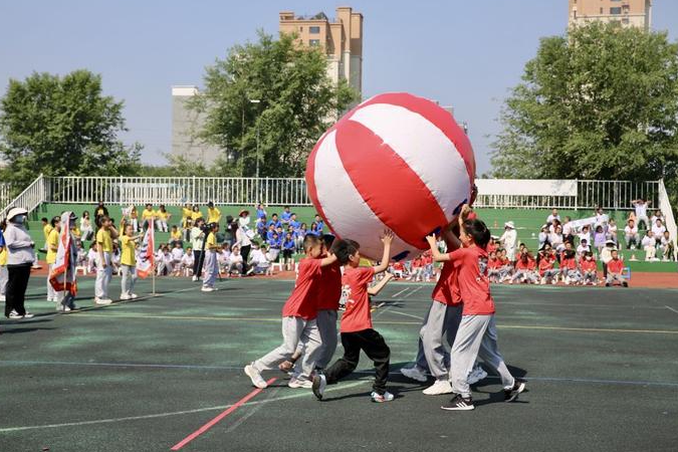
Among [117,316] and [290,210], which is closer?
[117,316]

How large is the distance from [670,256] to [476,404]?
2417 centimetres

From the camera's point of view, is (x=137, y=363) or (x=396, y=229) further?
(x=137, y=363)

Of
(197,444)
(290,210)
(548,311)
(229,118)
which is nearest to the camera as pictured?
(197,444)

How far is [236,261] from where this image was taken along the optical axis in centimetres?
2664

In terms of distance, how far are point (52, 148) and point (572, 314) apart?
43.1 m

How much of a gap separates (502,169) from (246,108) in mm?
15663

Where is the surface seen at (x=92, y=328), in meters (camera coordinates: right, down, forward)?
(-3.70, 1.55, 12.41)

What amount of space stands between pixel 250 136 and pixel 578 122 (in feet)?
61.2

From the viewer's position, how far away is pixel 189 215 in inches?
1250

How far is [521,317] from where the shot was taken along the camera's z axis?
1451 cm

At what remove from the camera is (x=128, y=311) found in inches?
578

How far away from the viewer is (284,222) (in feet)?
103

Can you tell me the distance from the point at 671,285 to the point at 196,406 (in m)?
19.9

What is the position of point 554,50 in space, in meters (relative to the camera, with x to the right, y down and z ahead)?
(11.13, -9.04, 42.43)

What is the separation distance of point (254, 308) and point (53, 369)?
6.50 meters

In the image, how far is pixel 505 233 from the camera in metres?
28.0

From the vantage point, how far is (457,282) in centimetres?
817

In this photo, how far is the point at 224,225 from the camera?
33.2 m

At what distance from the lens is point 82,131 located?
5273 centimetres

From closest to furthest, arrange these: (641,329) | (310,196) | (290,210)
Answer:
(310,196)
(641,329)
(290,210)

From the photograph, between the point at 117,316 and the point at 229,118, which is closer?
the point at 117,316

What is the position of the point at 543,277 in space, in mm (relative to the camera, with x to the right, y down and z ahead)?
(6246, 1577, 25091)
